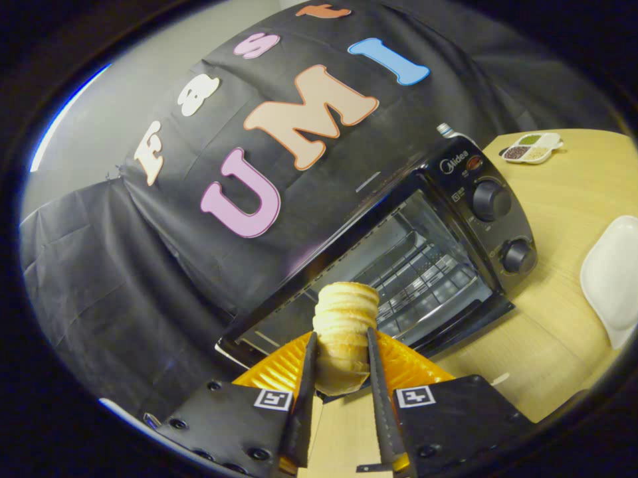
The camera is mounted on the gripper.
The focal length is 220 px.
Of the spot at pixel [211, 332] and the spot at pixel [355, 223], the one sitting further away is the spot at pixel [211, 332].
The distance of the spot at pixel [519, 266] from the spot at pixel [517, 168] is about 40.7 cm.
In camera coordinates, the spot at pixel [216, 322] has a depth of 81.8 cm.
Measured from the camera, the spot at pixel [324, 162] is 64.1 cm away.
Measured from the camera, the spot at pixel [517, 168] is 32.6 cm away.
